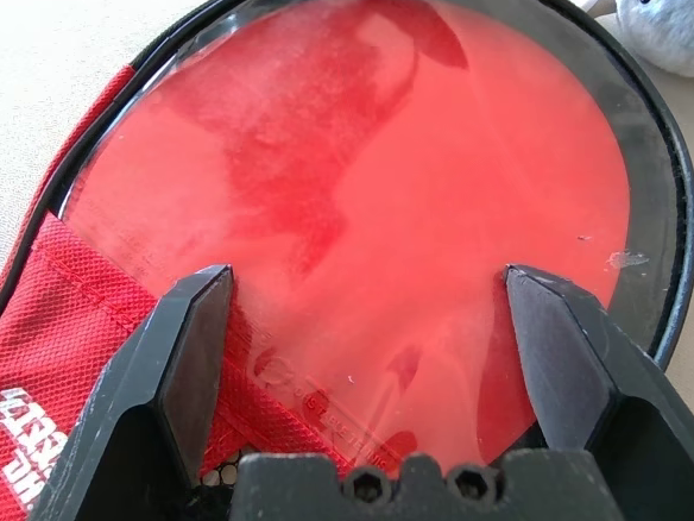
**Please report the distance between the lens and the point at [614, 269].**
I'd say 0.131 m.

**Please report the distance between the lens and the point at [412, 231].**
I'd say 0.135 m.

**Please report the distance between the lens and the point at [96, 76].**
I'd say 0.171 m.

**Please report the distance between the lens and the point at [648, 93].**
I'd say 0.154 m.

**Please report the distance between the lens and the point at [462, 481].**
I'd say 0.062 m.

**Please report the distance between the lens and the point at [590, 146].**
I'd say 0.148 m.

